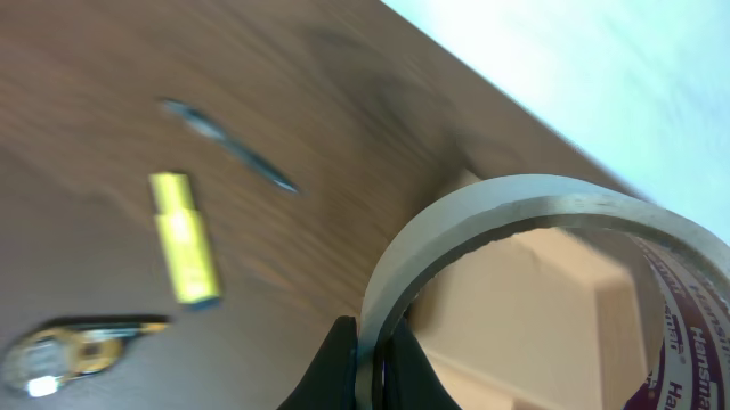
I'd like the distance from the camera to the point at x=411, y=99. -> 42.9cm
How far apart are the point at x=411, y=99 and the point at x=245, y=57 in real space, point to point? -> 18.4cm
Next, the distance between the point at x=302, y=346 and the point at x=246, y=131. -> 20.7cm
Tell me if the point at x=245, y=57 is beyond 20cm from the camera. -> yes
